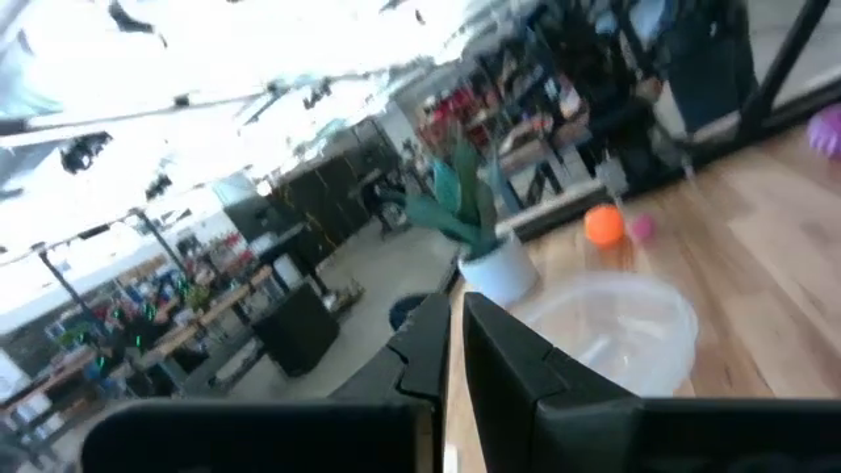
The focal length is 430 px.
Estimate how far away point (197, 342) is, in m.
3.356
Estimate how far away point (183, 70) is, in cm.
364.5
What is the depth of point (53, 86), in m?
2.985
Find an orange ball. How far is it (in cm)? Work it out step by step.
Location: (602, 217)
Edges: (598, 205), (608, 245)
Apparent size = sqrt((608 - 598)**2 + (245 - 205)**2) = 41 px
True size ~ 5.6 cm
Depth = focal length * true size / apparent size = 430 * 5.6 / 41 = 58.7 cm
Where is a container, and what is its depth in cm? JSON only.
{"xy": [614, 317], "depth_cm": 42.5}
